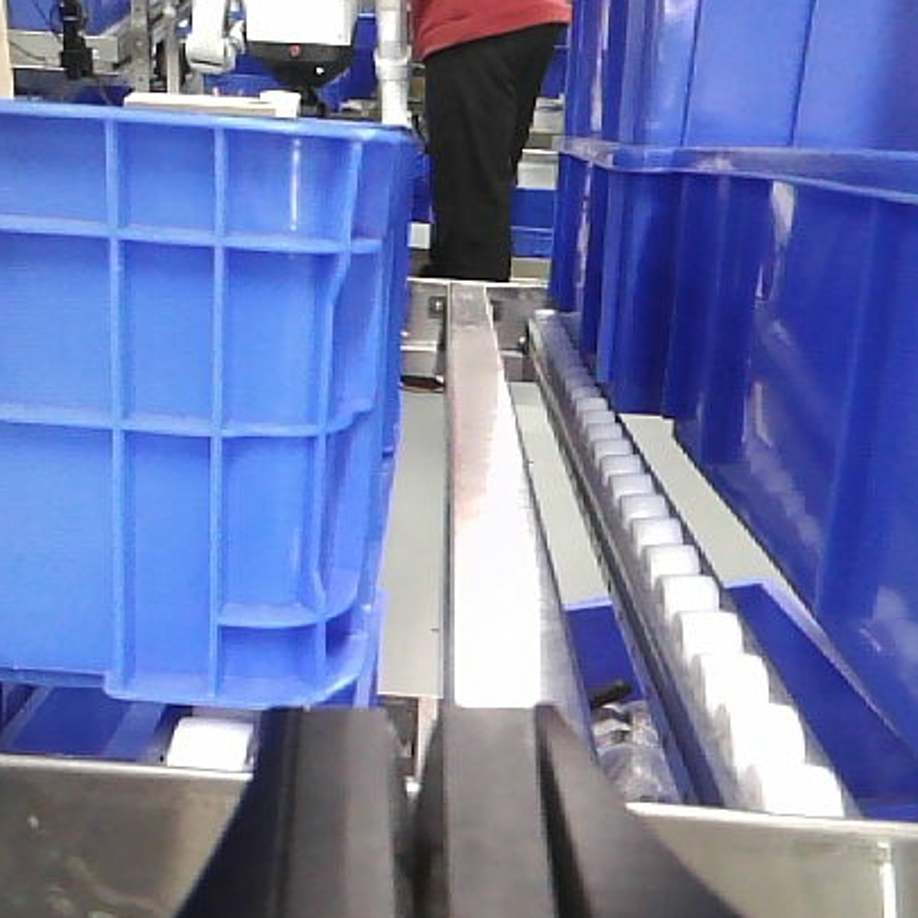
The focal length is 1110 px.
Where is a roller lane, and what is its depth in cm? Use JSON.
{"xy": [679, 616], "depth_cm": 42.1}
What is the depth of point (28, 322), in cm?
28.9
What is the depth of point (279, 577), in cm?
31.0
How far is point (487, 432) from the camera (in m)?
0.590
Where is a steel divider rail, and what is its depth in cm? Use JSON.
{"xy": [480, 514], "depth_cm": 48.7}
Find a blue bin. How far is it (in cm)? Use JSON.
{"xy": [46, 378], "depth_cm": 29.4}
